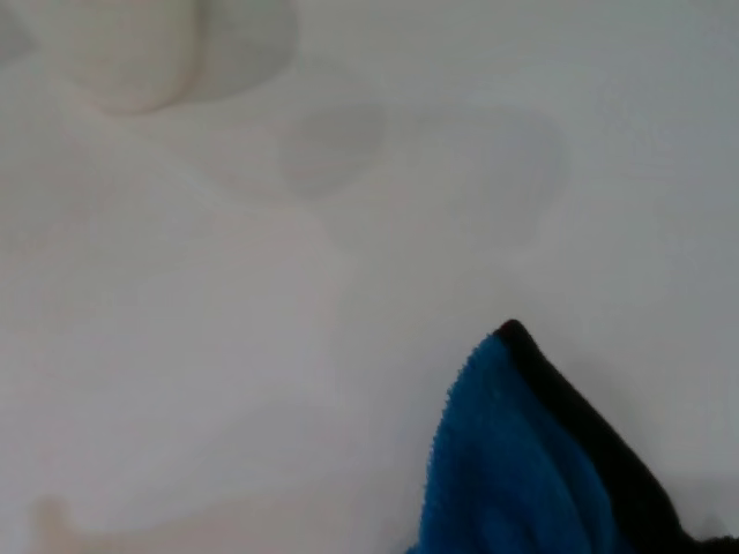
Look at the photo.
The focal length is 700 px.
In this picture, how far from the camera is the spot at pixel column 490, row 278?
21.9 centimeters

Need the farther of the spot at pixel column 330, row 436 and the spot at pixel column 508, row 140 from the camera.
the spot at pixel column 508, row 140

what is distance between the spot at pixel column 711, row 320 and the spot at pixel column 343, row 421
11.6 centimeters

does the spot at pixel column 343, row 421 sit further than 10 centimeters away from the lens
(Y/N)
Y

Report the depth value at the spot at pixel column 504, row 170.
23.4 centimeters

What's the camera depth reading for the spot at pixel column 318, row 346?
21.0 centimeters

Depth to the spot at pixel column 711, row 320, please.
21.5 centimeters

